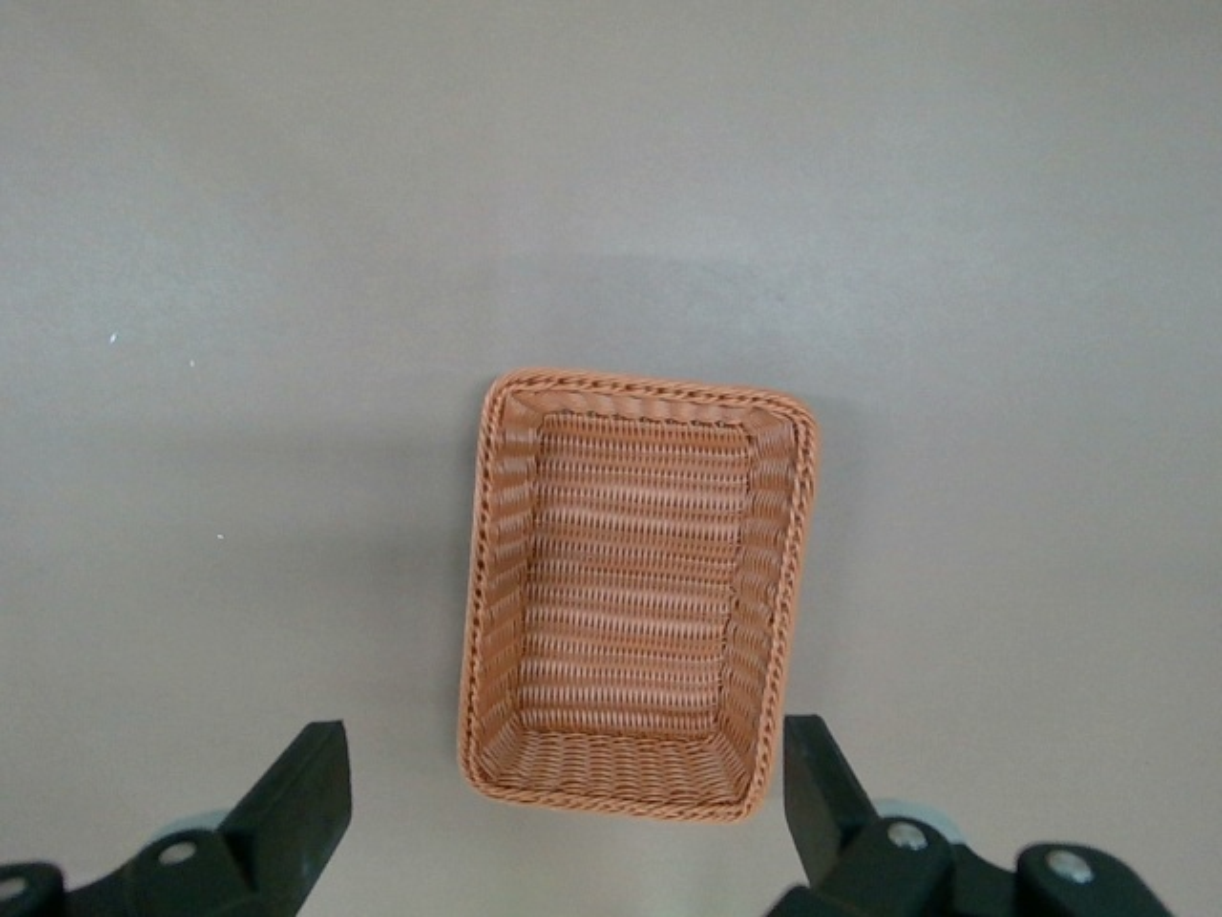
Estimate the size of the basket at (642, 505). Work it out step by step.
Actual size ≈ 33.2 cm
Opposite edges: (613, 811), (655, 381)
Size in pixels = √((655 - 613)² + (811 - 381)²) = 432 px
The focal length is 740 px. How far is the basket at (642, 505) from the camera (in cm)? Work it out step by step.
Distance from the camera = focal length × actual size / size in pixels = 740 × 33.2 / 432 = 56.9 cm
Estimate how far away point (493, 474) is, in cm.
55.2
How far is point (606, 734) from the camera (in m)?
0.630
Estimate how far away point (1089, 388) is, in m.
0.577
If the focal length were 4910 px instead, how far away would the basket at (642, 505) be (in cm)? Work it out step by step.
Distance from the camera = focal length × actual size / size in pixels = 4910 × 33.2 / 432 = 377.3 cm
